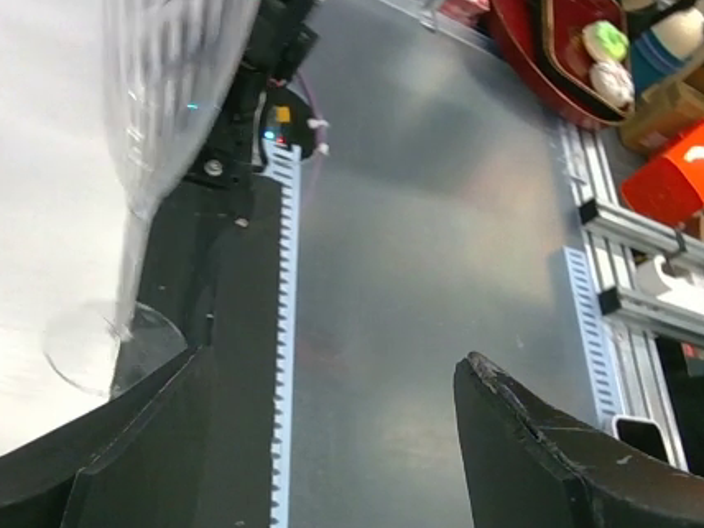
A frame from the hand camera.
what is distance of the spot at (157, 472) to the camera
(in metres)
0.103 metres
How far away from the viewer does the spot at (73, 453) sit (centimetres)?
8.5 centimetres
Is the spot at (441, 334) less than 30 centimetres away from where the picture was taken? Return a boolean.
False
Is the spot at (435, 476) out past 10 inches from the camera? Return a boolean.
True
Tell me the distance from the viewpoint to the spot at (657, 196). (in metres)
2.495 metres
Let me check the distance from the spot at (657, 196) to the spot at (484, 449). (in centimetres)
265.1 centimetres
